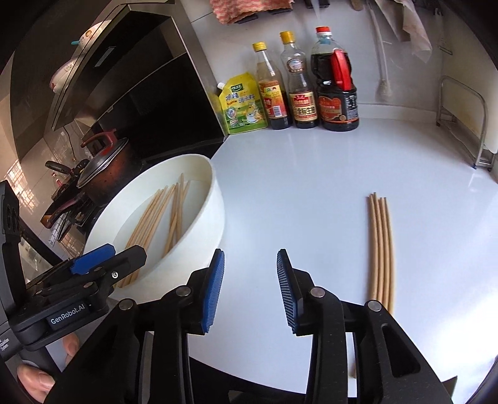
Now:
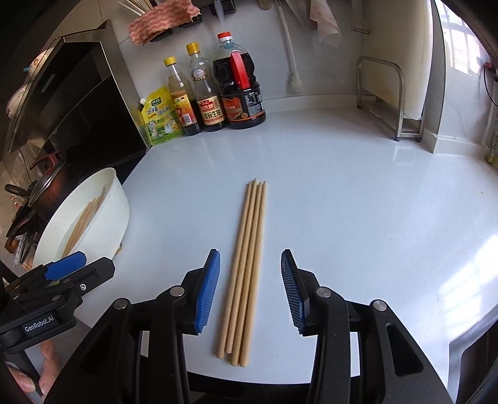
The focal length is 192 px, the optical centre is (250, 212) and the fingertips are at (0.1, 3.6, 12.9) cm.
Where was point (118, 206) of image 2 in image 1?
[219, 201]
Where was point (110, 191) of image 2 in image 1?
[210, 182]
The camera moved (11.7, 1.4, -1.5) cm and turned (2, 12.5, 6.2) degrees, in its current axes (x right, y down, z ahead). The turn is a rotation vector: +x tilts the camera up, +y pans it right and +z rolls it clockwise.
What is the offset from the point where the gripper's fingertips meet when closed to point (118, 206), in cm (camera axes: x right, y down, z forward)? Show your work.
Same point in image 1: (219, 201)
Lens distortion: too large to triangulate
Estimated depth ≈ 25.9 cm
Right of the camera ≈ -21.5 cm
Down from the camera ≈ -0.9 cm
From the fingertips = (right, down, depth) - fingertips = (-21.5, -0.9, 25.9) - (0.1, 3.6, 12.9) = (-21.6, -4.5, 13.0) cm
If I closed now, would that point be between the fingertips? no
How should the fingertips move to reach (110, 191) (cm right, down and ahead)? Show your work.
Same point in image 1: (210, 182)
Lens distortion: too large to triangulate
Estimated depth ≈ 23.7 cm
Right of the camera ≈ -21.7 cm
Down from the camera ≈ -3.2 cm
From the fingertips = (right, down, depth) - fingertips = (-21.7, -3.2, 23.7) - (0.1, 3.6, 12.9) = (-21.8, -6.8, 10.8) cm
If I closed now, would that point be between the fingertips? no
